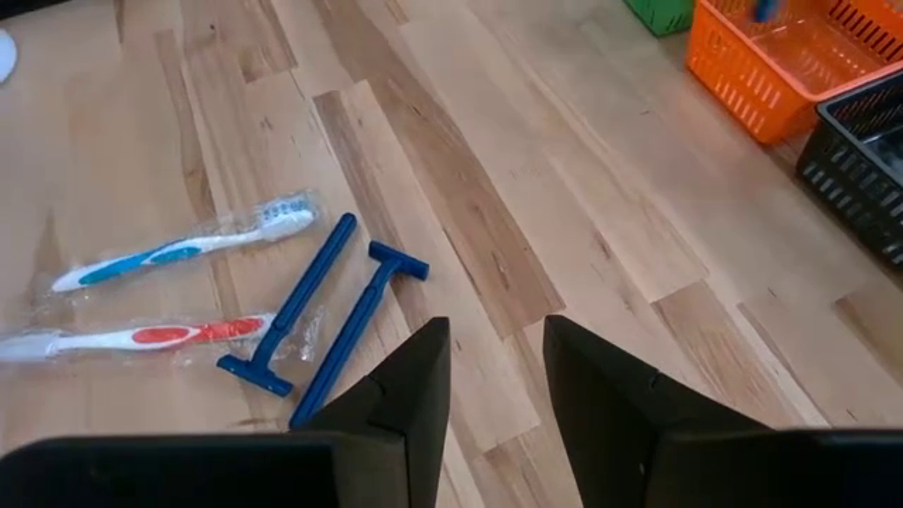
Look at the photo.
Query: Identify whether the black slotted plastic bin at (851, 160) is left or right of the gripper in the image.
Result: right
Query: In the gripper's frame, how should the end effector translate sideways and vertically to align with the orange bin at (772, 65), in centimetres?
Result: 18cm right; 7cm up
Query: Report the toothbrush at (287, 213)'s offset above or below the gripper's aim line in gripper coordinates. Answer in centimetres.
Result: 2cm down
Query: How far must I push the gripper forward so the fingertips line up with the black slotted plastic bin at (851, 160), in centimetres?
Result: approx. 16cm
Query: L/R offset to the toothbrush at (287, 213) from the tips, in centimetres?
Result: 12cm left
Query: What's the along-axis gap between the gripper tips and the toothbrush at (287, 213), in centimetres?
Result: approx. 18cm
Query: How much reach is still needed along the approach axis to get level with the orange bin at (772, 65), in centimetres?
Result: approx. 20cm
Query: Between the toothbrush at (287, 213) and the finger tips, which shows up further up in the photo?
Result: the toothbrush at (287, 213)
